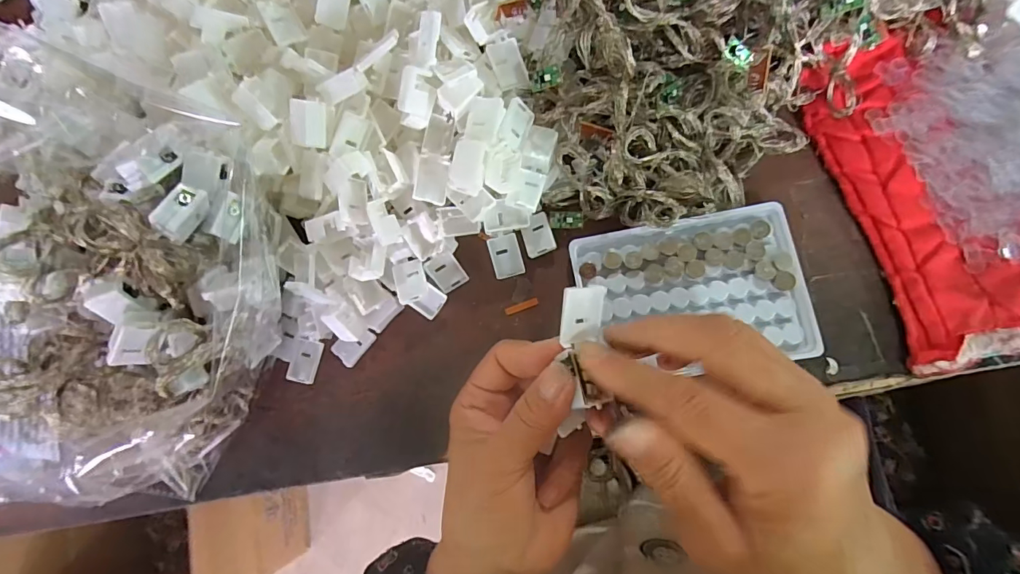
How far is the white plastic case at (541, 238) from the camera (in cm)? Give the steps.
Edge pixels: (532, 215), (546, 253)
True size ≈ 2.7 cm
Size in the image = sqrt((546 - 532)^2 + (253 - 215)^2) = 40 px
Focal length ≈ 460 px
Depth = focal length * true size / size in the image = 460 * 2.7 / 40 = 31.1 cm
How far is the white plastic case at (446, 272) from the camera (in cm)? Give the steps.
Edge pixels: (434, 255), (457, 288)
True size ≈ 2.6 cm
Size in the image = sqrt((457 - 434)^2 + (288 - 255)^2) = 40 px
Depth = focal length * true size / size in the image = 460 * 2.6 / 40 = 29.9 cm
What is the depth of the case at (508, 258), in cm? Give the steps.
Edge pixels: (499, 233), (511, 277)
True size ≈ 3.0 cm
Size in the image = sqrt((511 - 499)^2 + (277 - 233)^2) = 46 px
Depth = focal length * true size / size in the image = 460 * 3.0 / 46 = 30.0 cm
